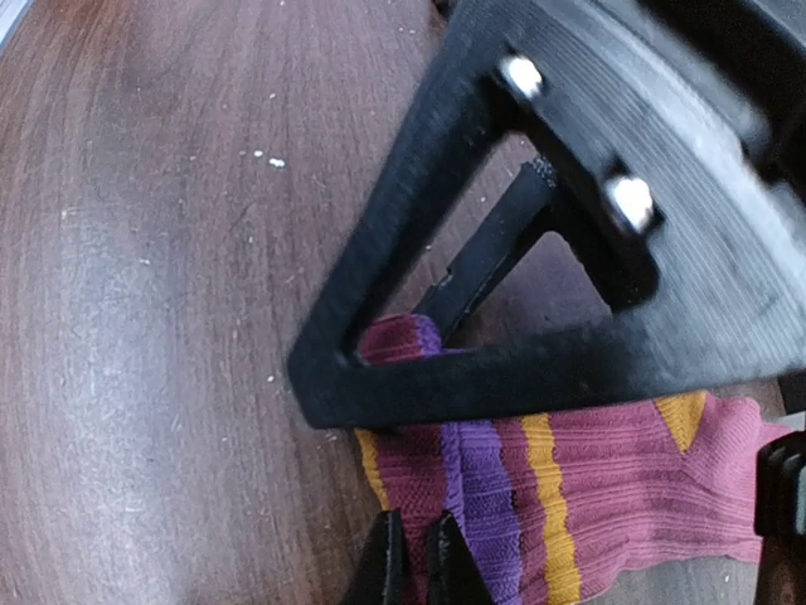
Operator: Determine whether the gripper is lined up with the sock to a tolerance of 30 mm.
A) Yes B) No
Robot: B
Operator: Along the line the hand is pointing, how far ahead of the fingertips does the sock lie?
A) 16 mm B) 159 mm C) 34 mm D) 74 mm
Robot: A
